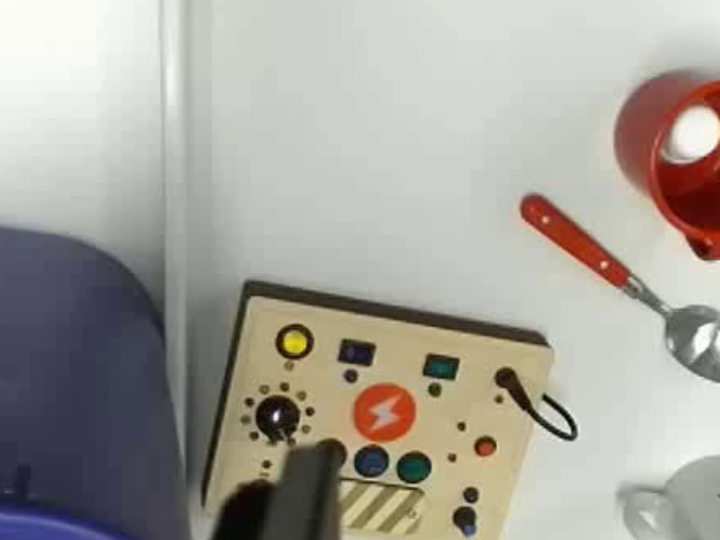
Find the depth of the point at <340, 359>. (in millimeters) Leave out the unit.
741
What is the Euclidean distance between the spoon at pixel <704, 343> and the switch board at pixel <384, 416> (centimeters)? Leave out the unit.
21
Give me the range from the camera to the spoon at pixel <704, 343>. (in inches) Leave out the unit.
30
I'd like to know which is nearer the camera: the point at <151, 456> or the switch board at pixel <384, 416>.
point at <151, 456>
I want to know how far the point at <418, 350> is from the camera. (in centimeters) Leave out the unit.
75
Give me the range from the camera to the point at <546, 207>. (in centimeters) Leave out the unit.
73
